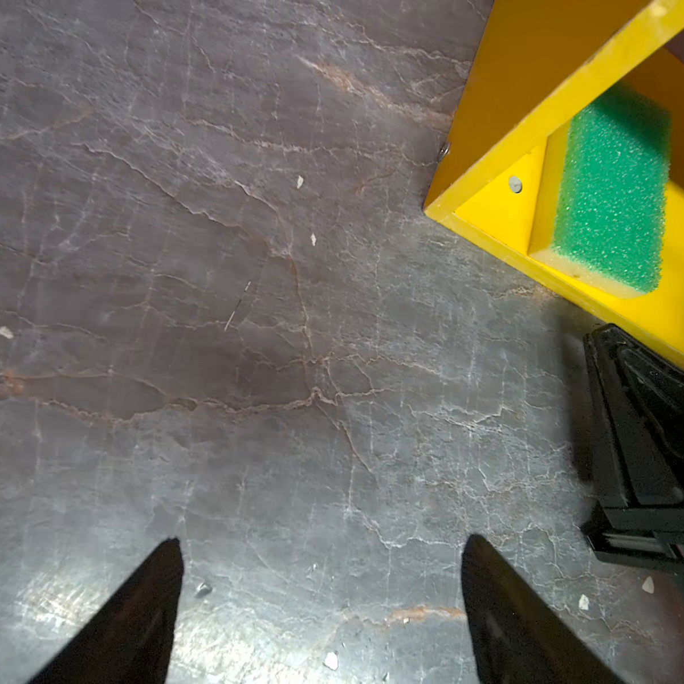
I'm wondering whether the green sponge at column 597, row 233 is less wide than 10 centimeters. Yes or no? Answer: Yes
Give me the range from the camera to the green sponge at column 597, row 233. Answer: Roughly 20.6 centimeters from the viewpoint.
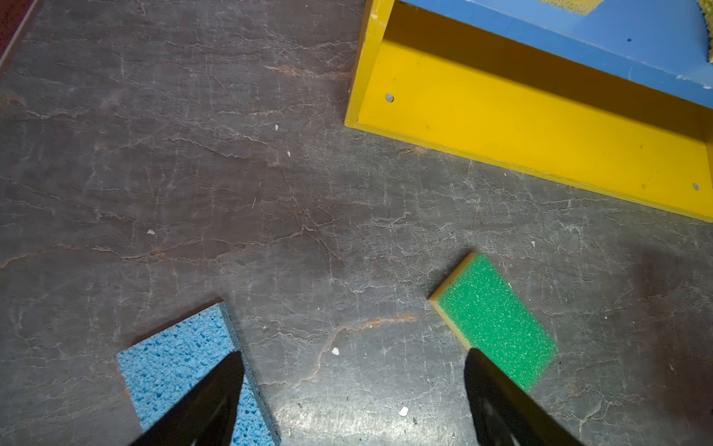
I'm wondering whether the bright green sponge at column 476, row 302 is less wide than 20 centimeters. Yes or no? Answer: Yes
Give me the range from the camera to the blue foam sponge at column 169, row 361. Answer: Roughly 19.1 centimeters from the viewpoint.
